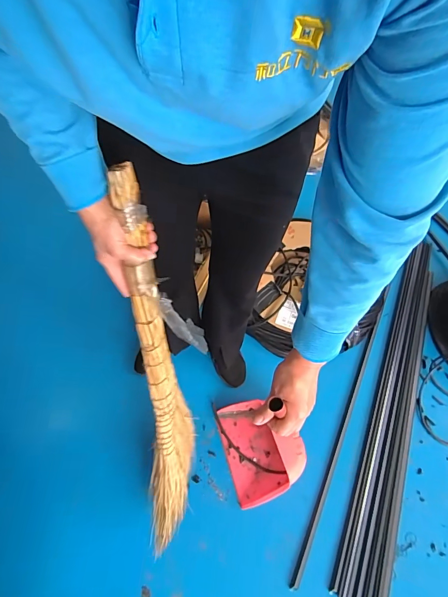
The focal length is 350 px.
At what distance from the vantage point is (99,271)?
2.141 meters

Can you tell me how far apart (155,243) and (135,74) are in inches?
11.64

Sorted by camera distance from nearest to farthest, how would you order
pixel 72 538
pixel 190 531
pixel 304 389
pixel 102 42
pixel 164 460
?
pixel 102 42
pixel 304 389
pixel 164 460
pixel 190 531
pixel 72 538

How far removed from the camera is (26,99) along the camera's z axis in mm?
384

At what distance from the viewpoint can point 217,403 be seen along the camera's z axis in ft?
3.589

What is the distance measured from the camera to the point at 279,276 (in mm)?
1290

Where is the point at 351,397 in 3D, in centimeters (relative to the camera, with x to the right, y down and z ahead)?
(40.0, 31.1, 110.3)

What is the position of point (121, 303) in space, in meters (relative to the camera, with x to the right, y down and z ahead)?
(-0.622, 0.030, 2.132)

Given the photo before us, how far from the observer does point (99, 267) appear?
218.9 cm

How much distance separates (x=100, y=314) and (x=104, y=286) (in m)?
0.174

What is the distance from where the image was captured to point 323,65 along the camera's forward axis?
23.1 cm

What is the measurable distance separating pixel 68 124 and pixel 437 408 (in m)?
1.223

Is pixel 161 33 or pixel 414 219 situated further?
pixel 414 219

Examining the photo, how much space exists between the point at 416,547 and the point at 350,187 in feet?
3.405

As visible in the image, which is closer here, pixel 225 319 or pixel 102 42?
pixel 102 42

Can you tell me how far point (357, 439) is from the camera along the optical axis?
1047mm

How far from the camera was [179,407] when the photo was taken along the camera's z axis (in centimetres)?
78.2

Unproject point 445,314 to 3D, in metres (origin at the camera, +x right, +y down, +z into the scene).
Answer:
(0.744, 0.055, 1.181)

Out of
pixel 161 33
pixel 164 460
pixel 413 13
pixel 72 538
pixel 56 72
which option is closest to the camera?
pixel 413 13

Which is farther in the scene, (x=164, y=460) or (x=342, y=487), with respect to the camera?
(x=342, y=487)

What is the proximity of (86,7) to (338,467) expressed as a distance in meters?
1.114

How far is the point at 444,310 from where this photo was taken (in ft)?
3.934

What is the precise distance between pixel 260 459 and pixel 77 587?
57.5 cm
